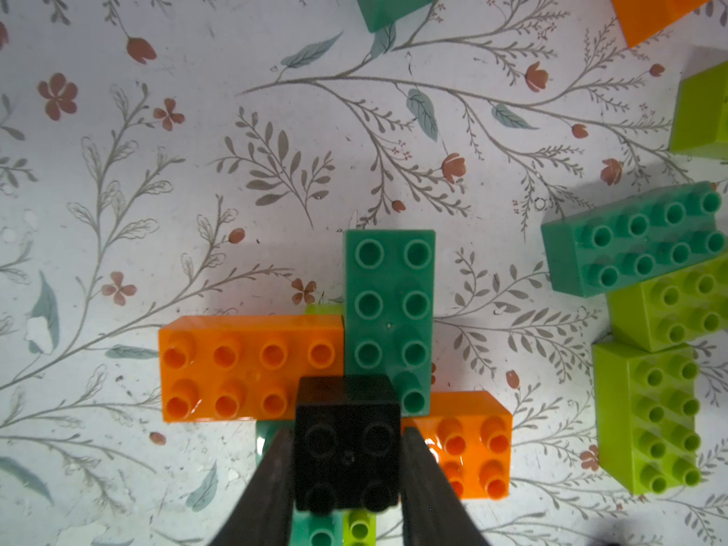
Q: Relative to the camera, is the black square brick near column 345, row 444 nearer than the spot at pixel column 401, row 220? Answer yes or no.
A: yes
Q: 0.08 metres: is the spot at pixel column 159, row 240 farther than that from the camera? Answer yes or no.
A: yes
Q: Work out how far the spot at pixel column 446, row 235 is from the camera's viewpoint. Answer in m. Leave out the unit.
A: 0.141
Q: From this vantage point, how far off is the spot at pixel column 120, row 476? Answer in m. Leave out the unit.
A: 0.138
